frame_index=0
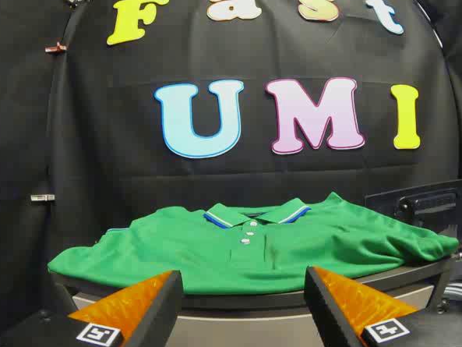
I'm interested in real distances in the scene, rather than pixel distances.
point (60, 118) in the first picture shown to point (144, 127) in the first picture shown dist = 417 millimeters
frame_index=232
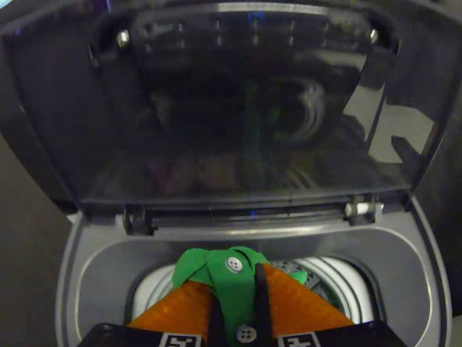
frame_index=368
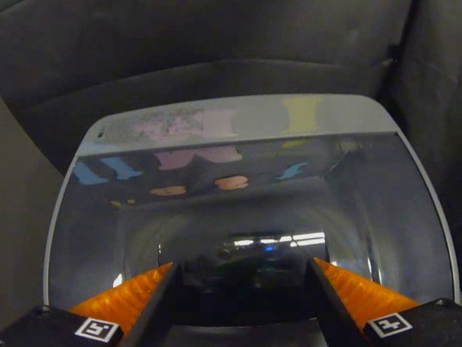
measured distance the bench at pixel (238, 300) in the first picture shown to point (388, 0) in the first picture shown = 1578 millimeters
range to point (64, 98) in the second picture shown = 163 millimeters
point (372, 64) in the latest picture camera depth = 639 millimeters
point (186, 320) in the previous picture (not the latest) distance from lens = 95 millimeters
